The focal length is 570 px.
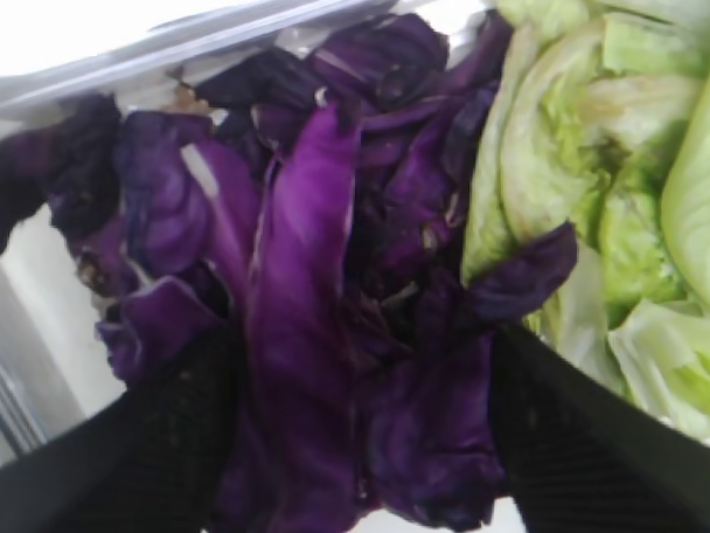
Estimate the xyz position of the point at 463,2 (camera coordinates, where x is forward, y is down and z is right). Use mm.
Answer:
(129, -60, 25)

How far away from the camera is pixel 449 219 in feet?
0.455

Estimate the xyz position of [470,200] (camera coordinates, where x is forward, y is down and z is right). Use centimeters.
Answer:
(13.4, -1.6, 2.7)

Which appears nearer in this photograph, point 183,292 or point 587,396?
point 587,396

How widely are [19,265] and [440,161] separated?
10.5 cm

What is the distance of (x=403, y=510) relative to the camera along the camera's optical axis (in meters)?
0.146

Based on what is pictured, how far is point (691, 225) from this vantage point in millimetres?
132

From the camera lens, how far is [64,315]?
14.6cm

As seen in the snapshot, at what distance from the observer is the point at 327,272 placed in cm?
11.8

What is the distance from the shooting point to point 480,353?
0.136 meters

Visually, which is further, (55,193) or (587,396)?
(55,193)

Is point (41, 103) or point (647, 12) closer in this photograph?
point (41, 103)

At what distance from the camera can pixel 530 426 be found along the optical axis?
98 mm

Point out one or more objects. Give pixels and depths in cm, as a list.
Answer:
- pale green lettuce (593,180): 13.5 cm

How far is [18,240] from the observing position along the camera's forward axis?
0.455ft

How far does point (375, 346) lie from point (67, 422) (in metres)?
0.087

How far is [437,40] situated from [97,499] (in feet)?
0.350

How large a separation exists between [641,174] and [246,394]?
10.3 centimetres
